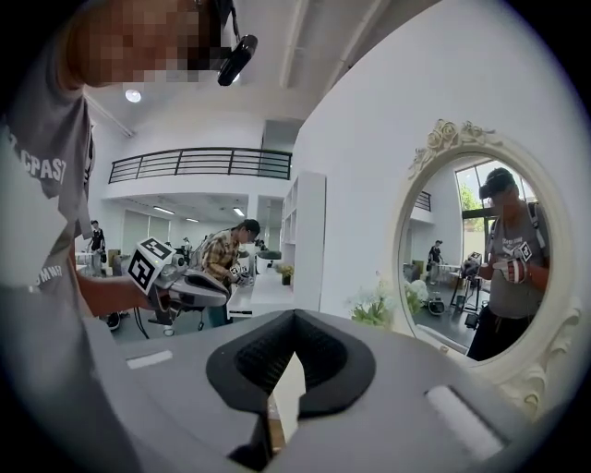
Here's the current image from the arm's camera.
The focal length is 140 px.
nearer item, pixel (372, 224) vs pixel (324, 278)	Pixel (372, 224).
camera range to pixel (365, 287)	61.3cm.
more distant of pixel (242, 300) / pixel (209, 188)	Pixel (209, 188).
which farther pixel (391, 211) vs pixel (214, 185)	Pixel (214, 185).
